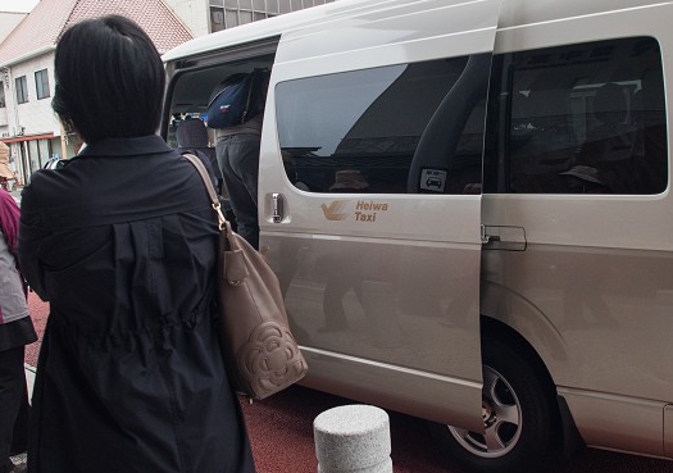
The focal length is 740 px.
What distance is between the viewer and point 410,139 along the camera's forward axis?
347cm

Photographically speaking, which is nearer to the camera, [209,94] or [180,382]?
[180,382]

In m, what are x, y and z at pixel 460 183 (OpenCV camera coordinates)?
(0.55, -0.23, 3.25)

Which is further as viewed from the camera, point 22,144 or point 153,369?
point 22,144

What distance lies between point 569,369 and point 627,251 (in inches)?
22.4

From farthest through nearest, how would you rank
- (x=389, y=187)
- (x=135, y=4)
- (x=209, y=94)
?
(x=135, y=4) > (x=209, y=94) > (x=389, y=187)

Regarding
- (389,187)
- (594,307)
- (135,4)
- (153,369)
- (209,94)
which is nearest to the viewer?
(153,369)

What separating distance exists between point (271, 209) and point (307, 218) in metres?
0.32

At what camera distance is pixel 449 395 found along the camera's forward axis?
3377mm

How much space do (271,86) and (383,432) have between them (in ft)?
7.96

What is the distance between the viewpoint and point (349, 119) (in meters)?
3.75

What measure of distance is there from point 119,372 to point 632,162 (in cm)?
206

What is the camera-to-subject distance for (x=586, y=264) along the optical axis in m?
2.92

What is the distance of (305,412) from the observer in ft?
15.6

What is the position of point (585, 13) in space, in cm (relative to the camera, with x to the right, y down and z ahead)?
(100, -89, 291)

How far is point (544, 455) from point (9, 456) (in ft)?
8.78

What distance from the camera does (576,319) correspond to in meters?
2.98

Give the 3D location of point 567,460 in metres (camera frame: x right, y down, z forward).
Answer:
(1.18, 1.15, 3.73)

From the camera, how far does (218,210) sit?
191cm

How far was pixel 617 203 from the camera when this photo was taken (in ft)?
9.27

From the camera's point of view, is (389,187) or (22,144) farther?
(22,144)

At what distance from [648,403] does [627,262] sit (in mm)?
560

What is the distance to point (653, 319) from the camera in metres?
2.77
